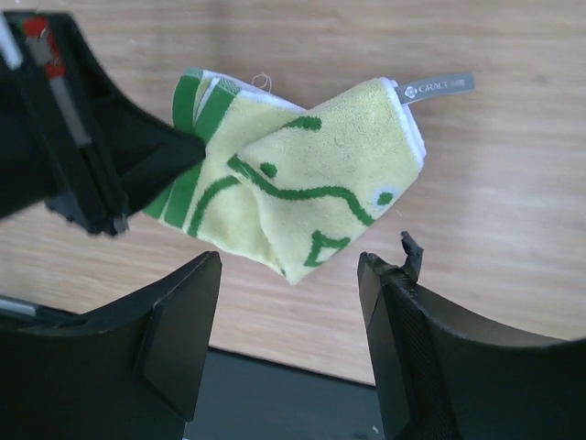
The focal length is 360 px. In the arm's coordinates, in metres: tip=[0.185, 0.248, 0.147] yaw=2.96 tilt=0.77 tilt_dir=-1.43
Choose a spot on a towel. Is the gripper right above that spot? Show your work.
Towel: at (291, 181)
Spot straight below the gripper: (334, 224)
Error right in the image ≈ -0.027 m
Error up in the image ≈ 0.030 m
Image right, in the arm's axes = (cos(yaw), sin(yaw)) = (cos(2.96), sin(2.96)) = (-0.984, 0.181)
Image up, in the arm's axes = (-sin(yaw), cos(yaw)) = (-0.181, -0.984)
Move = error right · image right + error up · image up = -0.027 · (-0.984, 0.181) + 0.030 · (-0.181, -0.984) = (0.021, -0.034) m
New position = tip + move = (0.185, 0.248) + (0.021, -0.034) = (0.206, 0.214) m
Length of the move = √(0.021² + (-0.034)²) = 0.040 m
Lined up (within 0.02 m)? 0.040 ≥ 0.02, so no
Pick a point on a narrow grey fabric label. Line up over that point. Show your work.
Narrow grey fabric label: at (446, 84)
Spot straight below the gripper: (334, 224)
Error right in the image ≈ 0.069 m
Error up in the image ≈ 0.095 m
Image right, in the arm's axes = (cos(yaw), sin(yaw)) = (cos(2.96), sin(2.96)) = (-0.984, 0.181)
Image up, in the arm's axes = (-sin(yaw), cos(yaw)) = (-0.181, -0.984)
Move = error right · image right + error up · image up = 0.069 · (-0.984, 0.181) + 0.095 · (-0.181, -0.984) = (-0.085, -0.081) m
New position = tip + move = (0.185, 0.248) + (-0.085, -0.081) = (0.100, 0.167) m
Length of the move = √((-0.085)² + (-0.081)²) = 0.117 m
Lined up before moving (within 0.02 m)? 0.117 ≥ 0.02, so no
